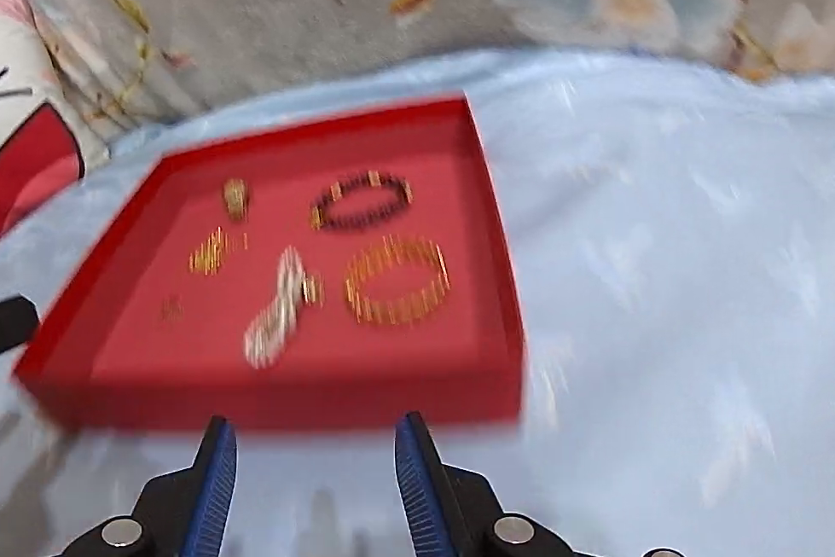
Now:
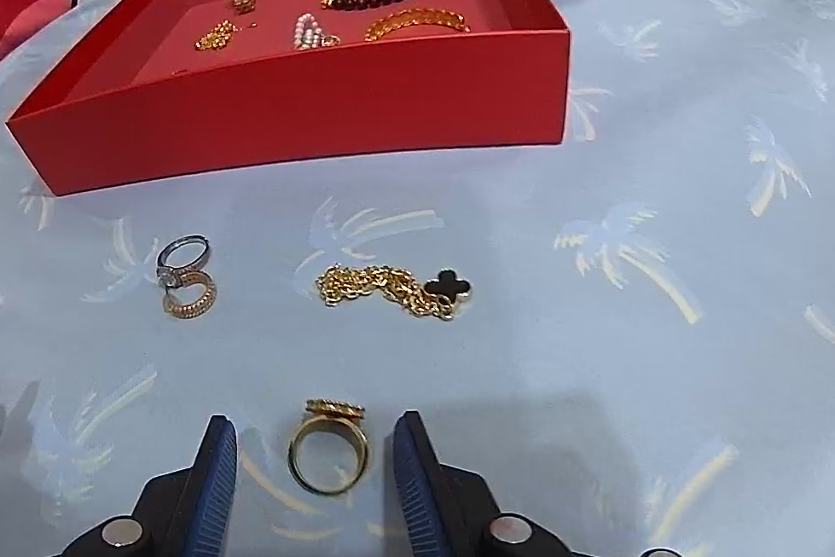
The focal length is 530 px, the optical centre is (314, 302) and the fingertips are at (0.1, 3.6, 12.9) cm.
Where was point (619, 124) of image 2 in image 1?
[588, 389]
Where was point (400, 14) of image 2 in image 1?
[383, 244]
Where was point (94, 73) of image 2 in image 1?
[91, 304]
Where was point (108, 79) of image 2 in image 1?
[106, 305]
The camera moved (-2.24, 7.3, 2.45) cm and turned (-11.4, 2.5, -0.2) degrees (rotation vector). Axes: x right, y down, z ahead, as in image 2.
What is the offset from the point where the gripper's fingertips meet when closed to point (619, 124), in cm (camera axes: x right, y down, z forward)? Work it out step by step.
Same point in image 1: (588, 389)
Lens distortion: too large to triangulate
Depth ≈ 18.5 cm
Right of the camera ≈ 12.7 cm
Down from the camera ≈ -7.4 cm
Offset = (right, down, depth) - fingertips = (12.7, -7.4, 18.5) - (0.1, 3.6, 12.9) = (12.6, -11.0, 5.6) cm
Would closing now pinch that exact spot? no
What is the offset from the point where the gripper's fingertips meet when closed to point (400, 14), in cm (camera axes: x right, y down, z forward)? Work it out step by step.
Same point in image 1: (383, 244)
Lens distortion: too large to triangulate
Depth ≈ 26.4 cm
Right of the camera ≈ 4.8 cm
Down from the camera ≈ -16.2 cm
Offset = (right, down, depth) - fingertips = (4.8, -16.2, 26.4) - (0.1, 3.6, 12.9) = (4.7, -19.8, 13.5) cm
Would closing now pinch that exact spot? no
